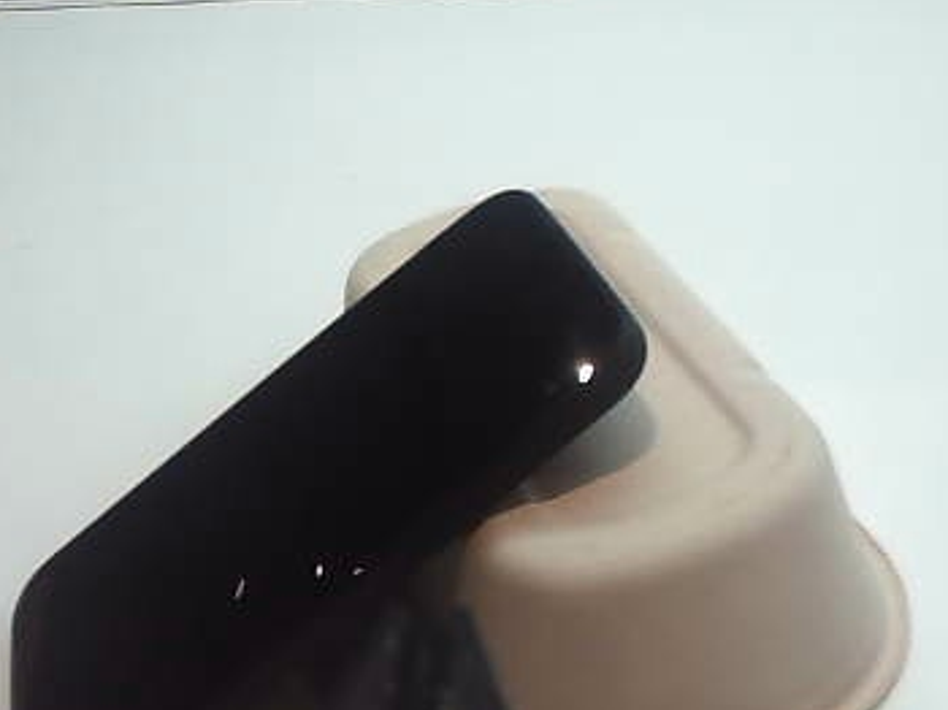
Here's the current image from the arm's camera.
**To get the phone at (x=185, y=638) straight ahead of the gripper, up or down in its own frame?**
Down

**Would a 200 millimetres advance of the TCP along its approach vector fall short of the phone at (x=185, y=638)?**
No

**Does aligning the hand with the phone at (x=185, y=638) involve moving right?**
No

